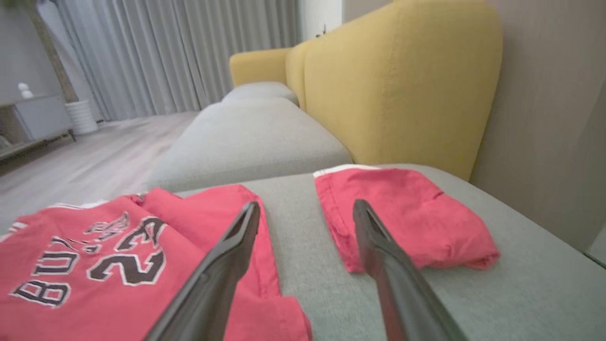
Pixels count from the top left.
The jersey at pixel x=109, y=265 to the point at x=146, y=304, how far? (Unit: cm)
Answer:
around 8.3 centimeters
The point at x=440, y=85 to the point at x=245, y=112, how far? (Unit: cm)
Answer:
around 77.7 centimeters
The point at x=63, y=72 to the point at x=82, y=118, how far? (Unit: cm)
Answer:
around 48.9 centimeters
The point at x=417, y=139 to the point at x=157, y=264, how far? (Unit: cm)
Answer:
around 56.2 centimeters
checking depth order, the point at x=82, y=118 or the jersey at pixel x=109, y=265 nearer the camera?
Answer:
the jersey at pixel x=109, y=265
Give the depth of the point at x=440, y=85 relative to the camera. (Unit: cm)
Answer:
around 49.9 centimeters
